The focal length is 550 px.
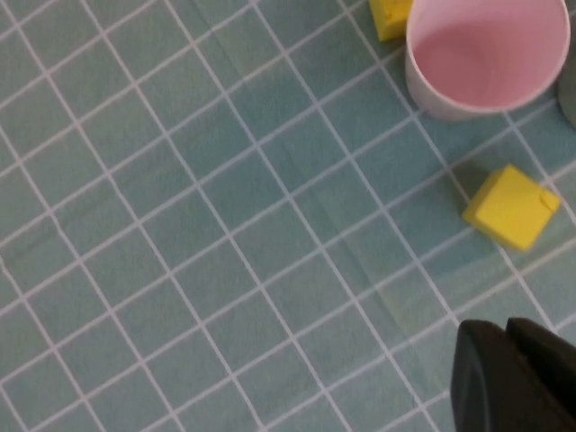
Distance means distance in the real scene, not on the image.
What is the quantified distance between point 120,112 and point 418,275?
0.23m

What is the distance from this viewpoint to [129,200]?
0.38 meters

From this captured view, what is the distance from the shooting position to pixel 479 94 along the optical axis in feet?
1.16

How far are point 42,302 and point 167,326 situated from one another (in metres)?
0.09

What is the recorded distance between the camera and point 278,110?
1.228ft

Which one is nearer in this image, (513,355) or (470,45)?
(513,355)

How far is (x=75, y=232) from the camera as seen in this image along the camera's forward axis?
0.39 m

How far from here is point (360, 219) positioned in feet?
1.20

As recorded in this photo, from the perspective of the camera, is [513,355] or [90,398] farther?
[90,398]

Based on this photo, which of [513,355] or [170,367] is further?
[170,367]

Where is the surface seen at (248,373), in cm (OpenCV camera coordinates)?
(-2.8, 10.1, 37.1)

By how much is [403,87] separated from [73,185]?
238 mm

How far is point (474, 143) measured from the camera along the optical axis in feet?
1.18

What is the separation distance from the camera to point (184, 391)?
0.38 m

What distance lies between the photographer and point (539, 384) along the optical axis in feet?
0.28

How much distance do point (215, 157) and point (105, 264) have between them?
107 mm

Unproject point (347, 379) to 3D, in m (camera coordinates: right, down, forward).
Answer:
(0.038, 0.103, 0.364)

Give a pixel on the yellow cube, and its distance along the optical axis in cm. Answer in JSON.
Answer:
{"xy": [511, 206], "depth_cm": 31.9}
